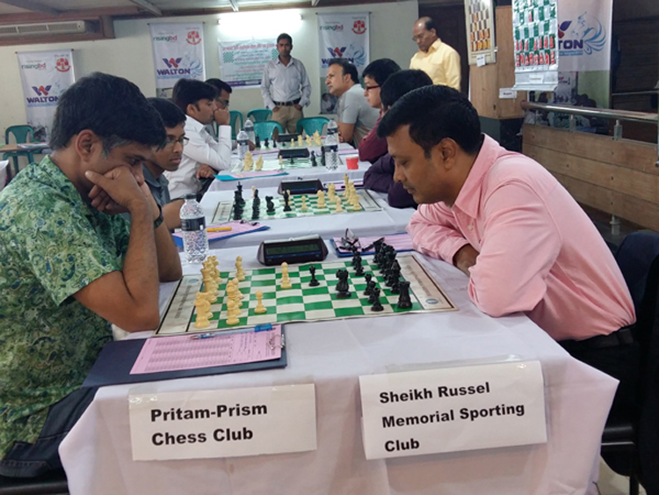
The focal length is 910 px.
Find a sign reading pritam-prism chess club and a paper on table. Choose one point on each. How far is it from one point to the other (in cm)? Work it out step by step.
Sign reading pritam-prism chess club: pixel (222, 423), depth ≈ 154.5 cm
Paper on table: pixel (207, 351), depth ≈ 165.8 cm
Gap in the image plane ≈ 11.6 cm
Depth gap = 165.8 - 154.5 = 11.3 cm
Distance = √(gap in the image plane² + depth gap²) = √(11.6² + 11.3²) = 16.2 cm
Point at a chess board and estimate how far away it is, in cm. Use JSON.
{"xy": [304, 296], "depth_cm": 190.4}
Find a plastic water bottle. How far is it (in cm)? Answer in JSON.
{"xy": [193, 230], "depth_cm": 232.4}
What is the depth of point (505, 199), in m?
1.79
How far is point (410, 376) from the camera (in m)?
1.56
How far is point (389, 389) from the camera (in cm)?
155.6
